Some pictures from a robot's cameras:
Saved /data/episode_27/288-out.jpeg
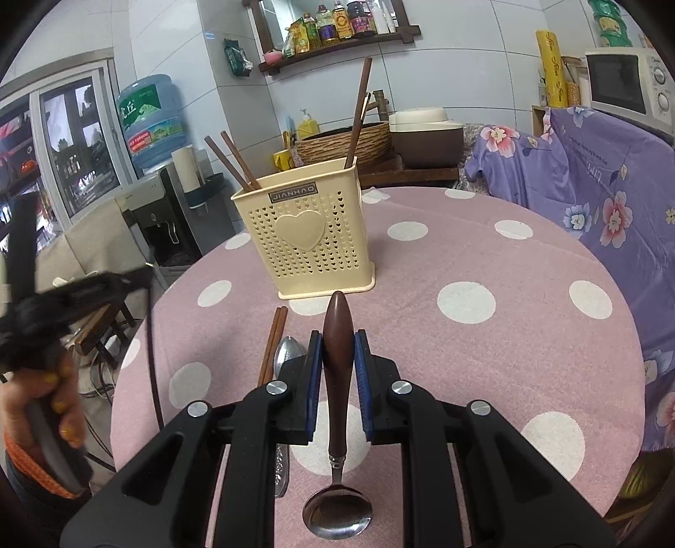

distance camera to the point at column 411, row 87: 91.4 cm
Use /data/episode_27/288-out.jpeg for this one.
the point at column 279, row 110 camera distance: 112.0 cm
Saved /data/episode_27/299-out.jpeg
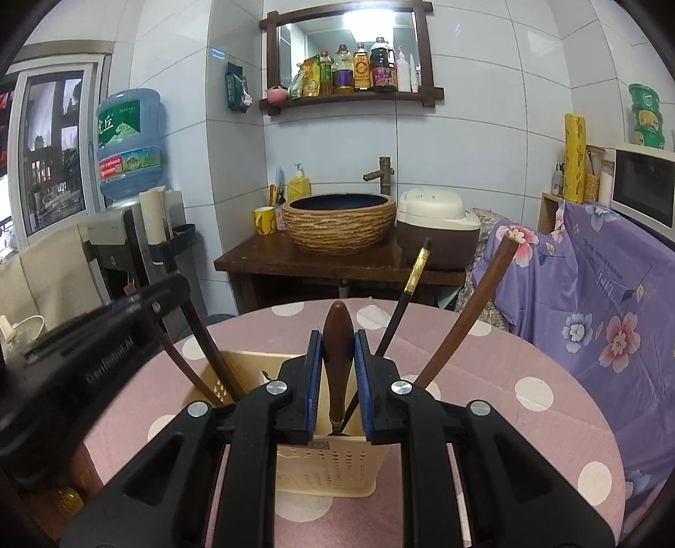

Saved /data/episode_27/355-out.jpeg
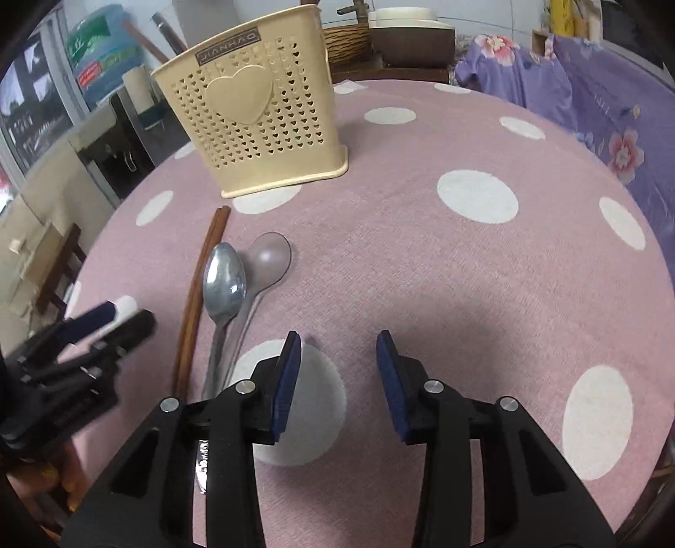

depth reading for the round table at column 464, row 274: 14.3 cm
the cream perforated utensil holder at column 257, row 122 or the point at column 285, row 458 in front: the point at column 285, row 458
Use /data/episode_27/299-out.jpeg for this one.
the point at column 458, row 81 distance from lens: 76.3 cm
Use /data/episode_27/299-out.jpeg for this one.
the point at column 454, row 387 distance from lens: 31.5 cm
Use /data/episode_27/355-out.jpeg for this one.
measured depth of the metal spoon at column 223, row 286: 15.2 cm
